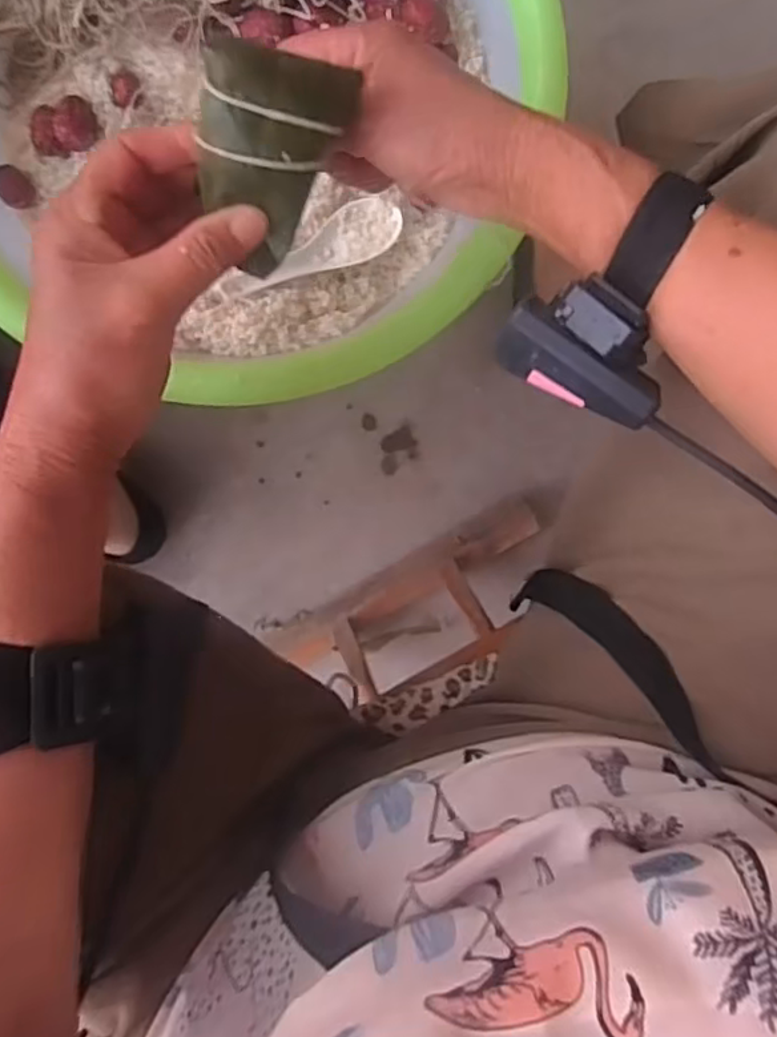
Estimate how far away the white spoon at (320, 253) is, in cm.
47.5
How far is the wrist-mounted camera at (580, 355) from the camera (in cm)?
31.9
